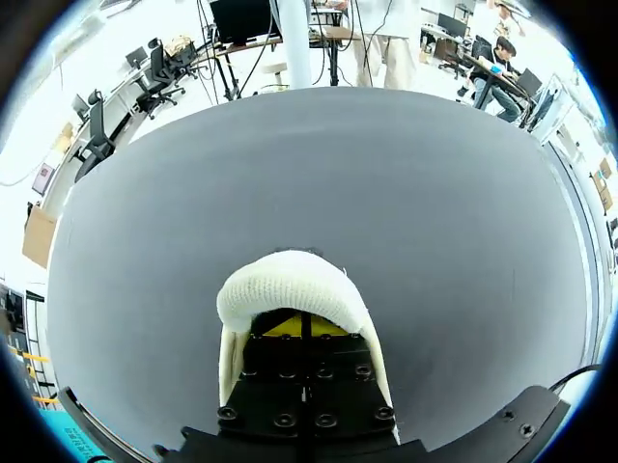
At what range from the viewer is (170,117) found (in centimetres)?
174.4

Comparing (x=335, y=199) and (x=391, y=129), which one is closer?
(x=335, y=199)

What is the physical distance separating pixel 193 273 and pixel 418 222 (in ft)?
0.757

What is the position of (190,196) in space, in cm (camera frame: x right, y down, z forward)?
(-14.2, -4.9, 21.7)

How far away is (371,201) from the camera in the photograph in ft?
0.639

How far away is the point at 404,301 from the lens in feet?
0.510

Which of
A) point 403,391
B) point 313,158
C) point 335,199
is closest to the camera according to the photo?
point 403,391

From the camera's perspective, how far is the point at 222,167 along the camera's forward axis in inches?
9.03

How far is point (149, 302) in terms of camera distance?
0.170 meters

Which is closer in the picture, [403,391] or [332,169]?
[403,391]

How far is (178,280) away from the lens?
7.00 inches

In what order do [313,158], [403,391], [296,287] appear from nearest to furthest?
[296,287] < [403,391] < [313,158]

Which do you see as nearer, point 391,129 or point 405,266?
point 405,266

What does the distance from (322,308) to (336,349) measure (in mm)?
20

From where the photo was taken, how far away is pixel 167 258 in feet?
0.618

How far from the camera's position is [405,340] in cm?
14.2

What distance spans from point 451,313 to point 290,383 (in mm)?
165

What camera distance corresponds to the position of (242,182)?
216mm

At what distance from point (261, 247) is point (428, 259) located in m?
0.158

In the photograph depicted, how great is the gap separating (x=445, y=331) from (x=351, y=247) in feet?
0.400

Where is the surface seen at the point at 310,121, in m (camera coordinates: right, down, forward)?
(0.005, -0.160, 0.250)

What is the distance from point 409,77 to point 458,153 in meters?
0.993

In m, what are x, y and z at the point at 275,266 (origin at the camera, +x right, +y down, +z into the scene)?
(-0.013, 0.013, 0.085)
